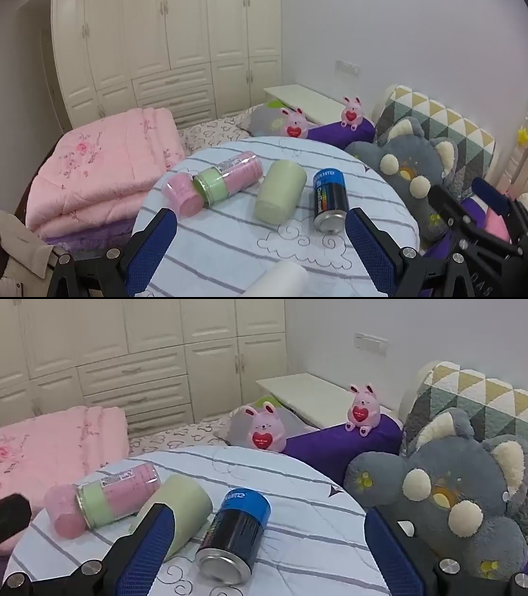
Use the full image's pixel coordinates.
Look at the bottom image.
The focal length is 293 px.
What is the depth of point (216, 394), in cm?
214.6
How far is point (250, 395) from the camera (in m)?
2.255
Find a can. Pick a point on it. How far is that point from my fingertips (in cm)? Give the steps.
Where the fingertips would meet: at (269, 513), depth ≈ 12.9 cm
Can: at (233, 544), depth ≈ 28.7 cm
Forward = object depth - fingertip depth = 28.7 - 12.9 = 15.8 cm
Right of the fingertips ≈ -3.6 cm
Down from the fingertips ≈ 7.9 cm
Total distance = √(forward² + right² + down²) = √(15.8² + (-3.6)² + 7.9²) = 18.0 cm
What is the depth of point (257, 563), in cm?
32.8
